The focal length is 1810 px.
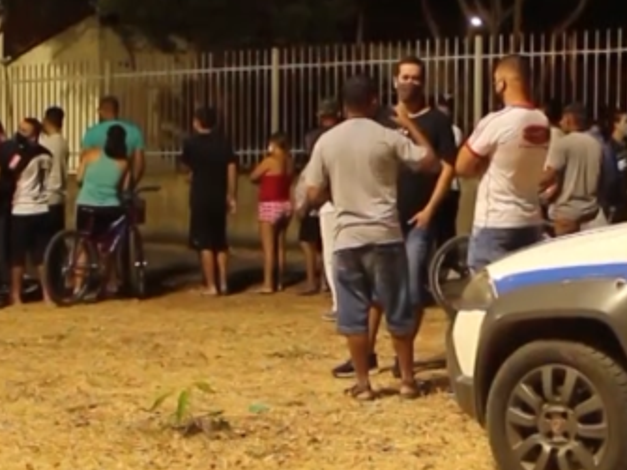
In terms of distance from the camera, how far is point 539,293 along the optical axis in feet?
22.7

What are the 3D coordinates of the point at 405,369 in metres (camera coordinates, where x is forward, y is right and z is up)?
(9.48, 0.48, -0.71)

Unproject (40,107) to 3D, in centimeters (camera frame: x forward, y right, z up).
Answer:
(2123, -311, 145)

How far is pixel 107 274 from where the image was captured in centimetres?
1544

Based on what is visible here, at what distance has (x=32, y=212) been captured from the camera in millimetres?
14928

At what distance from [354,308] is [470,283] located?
5.89 ft

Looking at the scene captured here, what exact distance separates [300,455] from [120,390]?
7.60ft

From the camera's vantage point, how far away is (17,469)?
7927 millimetres

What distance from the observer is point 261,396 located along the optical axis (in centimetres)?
985

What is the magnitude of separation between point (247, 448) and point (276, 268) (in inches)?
314

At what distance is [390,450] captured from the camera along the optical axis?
820cm

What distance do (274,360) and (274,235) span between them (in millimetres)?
4664

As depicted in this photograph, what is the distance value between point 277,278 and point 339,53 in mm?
3061

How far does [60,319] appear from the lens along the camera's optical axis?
46.0 ft

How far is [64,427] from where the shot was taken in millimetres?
8977

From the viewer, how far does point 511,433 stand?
7012 mm

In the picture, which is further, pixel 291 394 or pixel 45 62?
pixel 45 62

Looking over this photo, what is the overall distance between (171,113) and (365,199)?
1132cm

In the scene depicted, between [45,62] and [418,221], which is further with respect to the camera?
[45,62]

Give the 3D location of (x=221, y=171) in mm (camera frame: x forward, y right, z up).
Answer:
(15596, -772, 538)
